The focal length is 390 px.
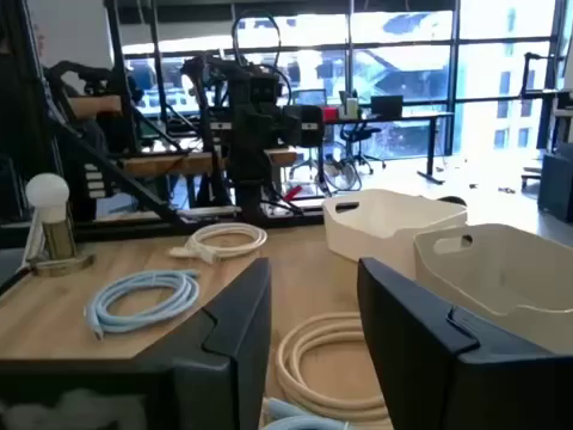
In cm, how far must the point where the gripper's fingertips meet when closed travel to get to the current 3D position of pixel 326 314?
36.0

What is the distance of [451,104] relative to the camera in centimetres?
381.1

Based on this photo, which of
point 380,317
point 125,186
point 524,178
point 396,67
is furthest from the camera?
point 396,67

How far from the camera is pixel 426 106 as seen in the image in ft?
12.54

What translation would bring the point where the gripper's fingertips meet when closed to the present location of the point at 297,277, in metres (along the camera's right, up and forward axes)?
(0.006, -0.072, 0.449)

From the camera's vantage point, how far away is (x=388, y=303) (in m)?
0.09

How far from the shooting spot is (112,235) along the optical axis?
761 millimetres

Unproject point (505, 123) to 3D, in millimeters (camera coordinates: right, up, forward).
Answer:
(2183, 910, 3852)

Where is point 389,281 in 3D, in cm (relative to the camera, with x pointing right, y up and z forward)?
(2.5, -1.6, 9.3)

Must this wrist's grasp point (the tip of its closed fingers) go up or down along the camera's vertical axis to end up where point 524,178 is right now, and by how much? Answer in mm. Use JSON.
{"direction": "up", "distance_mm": 319}

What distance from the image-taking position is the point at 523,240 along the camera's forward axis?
0.47m

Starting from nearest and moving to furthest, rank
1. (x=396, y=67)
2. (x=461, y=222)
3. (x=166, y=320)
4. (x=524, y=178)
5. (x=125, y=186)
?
1. (x=166, y=320)
2. (x=461, y=222)
3. (x=125, y=186)
4. (x=524, y=178)
5. (x=396, y=67)

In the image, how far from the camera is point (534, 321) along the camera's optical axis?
307 mm

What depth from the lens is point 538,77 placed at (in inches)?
144.38

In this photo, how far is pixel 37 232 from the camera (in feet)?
2.11

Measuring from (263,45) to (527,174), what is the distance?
251.5cm

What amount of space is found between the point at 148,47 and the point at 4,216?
9.880 feet

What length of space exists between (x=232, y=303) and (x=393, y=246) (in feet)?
1.57

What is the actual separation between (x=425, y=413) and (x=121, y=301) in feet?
1.70

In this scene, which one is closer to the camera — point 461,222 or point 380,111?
point 461,222

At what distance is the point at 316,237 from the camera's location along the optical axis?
2.361 ft

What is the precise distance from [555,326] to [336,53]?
3.72 m

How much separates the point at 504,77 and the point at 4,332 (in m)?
4.38

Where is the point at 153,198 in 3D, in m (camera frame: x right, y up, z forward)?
(-0.259, 0.032, 0.759)

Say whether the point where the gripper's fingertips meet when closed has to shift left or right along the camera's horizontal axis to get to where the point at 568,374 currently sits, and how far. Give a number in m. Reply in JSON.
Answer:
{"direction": "right", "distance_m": 0.020}

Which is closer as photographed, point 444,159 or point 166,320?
point 166,320

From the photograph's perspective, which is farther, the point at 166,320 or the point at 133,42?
the point at 133,42
